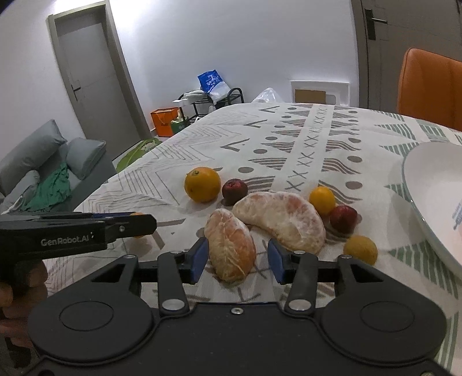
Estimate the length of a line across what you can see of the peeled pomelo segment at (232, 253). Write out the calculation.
True size: about 5.2 cm
Endpoints: (223, 208), (238, 281)
Size in the image = sqrt((238 - 223)^2 + (281 - 208)^2) = 75 px
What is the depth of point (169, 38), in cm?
173.0
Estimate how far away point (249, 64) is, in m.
1.586
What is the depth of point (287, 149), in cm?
28.1
